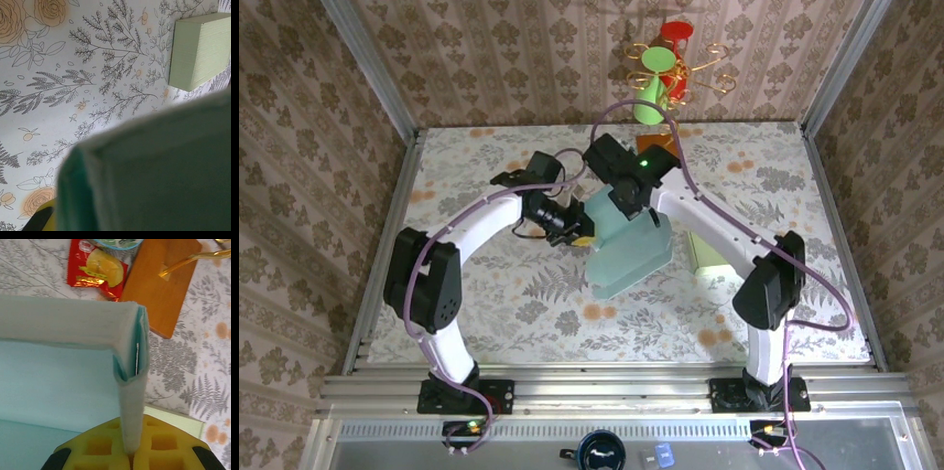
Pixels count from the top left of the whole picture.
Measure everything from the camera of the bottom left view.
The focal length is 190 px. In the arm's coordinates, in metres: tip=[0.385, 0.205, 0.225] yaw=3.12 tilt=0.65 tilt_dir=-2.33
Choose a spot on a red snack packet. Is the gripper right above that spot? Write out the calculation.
Red snack packet: pixel (95, 268)
Going straight down, the gripper lands at: (65, 382)
Gap right in the image ~ 0.041 m
Gap up in the image ~ 0.171 m
Image right, in the arm's axes = (cos(yaw), sin(yaw)) = (cos(3.12), sin(3.12)) = (-1.000, 0.022)
Image up, in the arm's axes = (-sin(yaw), cos(yaw)) = (-0.022, -1.000)
Move = gap right * image right + gap up * image up = 0.041 * (-1.000, 0.022) + 0.171 * (-0.022, -1.000) = (-0.045, -0.170) m
New position = tip + move = (0.385, 0.205) + (-0.045, -0.170) = (0.340, 0.035) m
Distance to move = sqrt((-0.045)**2 + (-0.170)**2) = 0.176 m
Lined up (within 0.02 m)? 0.176 >= 0.02, so no
